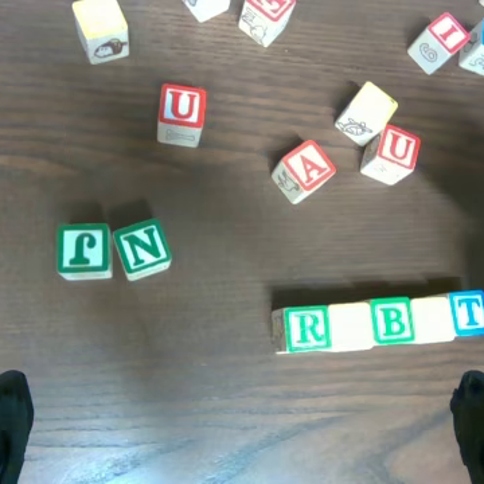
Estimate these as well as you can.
(1) how far ahead of the gripper tips is the green cube located at (84, 248) along its axis
Say it as you would aloud.
Solution: sixteen centimetres
(2) For alignment with the green cube located at (84, 248), is a rightward move of the end effector required? Return a boolean.
Solution: false
